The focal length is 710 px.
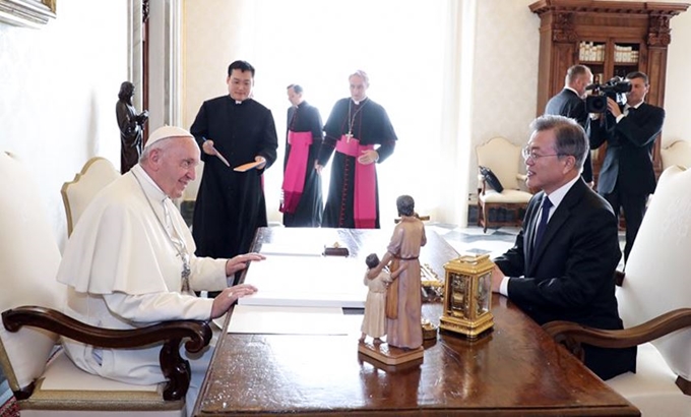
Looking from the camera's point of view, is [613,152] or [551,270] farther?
[613,152]

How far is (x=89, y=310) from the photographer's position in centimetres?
231

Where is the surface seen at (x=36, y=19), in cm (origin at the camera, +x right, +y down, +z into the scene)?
(-132, -80, 302)

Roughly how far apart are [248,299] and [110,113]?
10.0 feet

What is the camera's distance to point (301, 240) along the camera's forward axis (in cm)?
316

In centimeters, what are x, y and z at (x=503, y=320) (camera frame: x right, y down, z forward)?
(46, 33, 205)

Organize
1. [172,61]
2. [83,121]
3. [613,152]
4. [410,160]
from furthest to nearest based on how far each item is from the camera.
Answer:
[410,160] → [172,61] → [613,152] → [83,121]

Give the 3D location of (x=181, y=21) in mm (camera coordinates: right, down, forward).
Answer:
(-1906, -2165, 8203)

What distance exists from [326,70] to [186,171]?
6603mm

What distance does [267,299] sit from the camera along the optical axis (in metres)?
2.07

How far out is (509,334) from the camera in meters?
1.92

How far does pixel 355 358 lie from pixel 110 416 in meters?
0.88

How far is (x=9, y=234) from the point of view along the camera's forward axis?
7.07 feet

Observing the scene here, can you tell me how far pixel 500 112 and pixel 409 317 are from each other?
7.69 meters

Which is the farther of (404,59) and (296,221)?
(404,59)

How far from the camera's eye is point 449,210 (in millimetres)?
9117

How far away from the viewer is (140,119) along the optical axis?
425cm

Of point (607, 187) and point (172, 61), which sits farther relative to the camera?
point (172, 61)

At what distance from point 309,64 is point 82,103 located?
16.5 ft

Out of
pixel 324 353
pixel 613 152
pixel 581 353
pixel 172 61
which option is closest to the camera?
pixel 324 353

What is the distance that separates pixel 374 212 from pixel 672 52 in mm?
5380

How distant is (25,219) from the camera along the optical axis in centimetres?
229

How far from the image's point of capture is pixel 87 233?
2.21m
